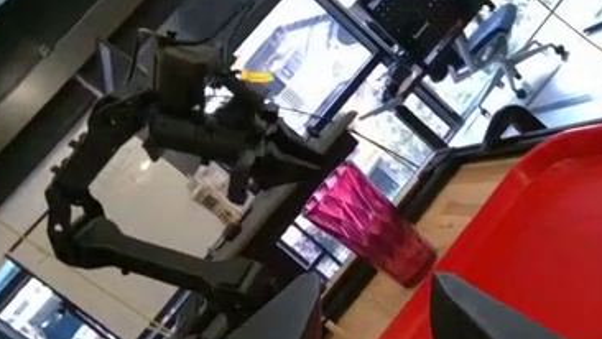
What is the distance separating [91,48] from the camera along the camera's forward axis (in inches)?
135.02

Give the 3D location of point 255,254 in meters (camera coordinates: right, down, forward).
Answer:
(-0.095, 0.182, 1.140)

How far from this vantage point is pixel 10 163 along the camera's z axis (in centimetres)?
337.7

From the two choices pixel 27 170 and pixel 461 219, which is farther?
pixel 27 170

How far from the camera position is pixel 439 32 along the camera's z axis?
243.3cm

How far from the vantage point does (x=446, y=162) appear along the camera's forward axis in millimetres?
815

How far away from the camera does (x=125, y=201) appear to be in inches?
127.25

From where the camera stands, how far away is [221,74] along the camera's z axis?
2.019 ft

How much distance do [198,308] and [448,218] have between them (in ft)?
2.549

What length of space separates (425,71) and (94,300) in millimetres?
2363

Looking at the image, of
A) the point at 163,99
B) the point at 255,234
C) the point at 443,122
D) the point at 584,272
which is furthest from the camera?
the point at 443,122

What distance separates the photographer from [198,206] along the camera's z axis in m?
3.266

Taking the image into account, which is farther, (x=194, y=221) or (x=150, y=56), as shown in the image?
(x=194, y=221)

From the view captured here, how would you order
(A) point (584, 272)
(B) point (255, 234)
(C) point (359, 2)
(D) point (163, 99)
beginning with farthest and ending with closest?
(C) point (359, 2) > (B) point (255, 234) > (D) point (163, 99) > (A) point (584, 272)

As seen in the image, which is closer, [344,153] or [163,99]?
[163,99]

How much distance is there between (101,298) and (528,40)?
323.0 cm

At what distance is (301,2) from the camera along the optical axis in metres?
3.706

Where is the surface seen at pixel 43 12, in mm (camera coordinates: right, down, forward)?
(-1562, -950, 3392)

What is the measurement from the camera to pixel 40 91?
3.380m

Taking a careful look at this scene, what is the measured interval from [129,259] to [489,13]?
131.73 inches

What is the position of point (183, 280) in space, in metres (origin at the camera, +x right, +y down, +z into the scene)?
(-0.169, 0.161, 0.772)

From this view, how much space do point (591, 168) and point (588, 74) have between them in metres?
2.795

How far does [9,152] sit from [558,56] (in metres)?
3.510
